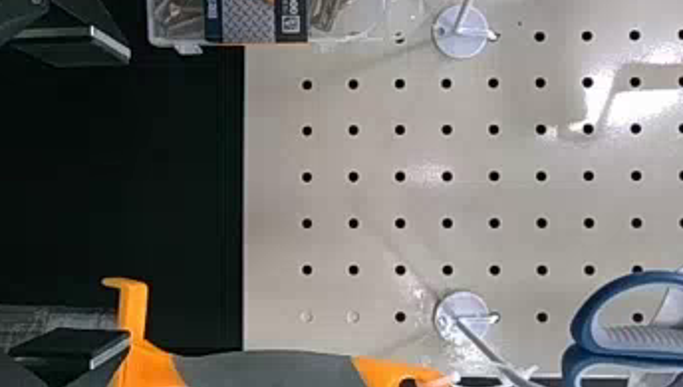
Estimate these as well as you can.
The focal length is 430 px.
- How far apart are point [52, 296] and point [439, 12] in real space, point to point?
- roughly 0.314 meters
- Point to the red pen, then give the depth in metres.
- I don't see any red pen in this image.
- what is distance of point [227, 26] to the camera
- roughly 0.179 meters
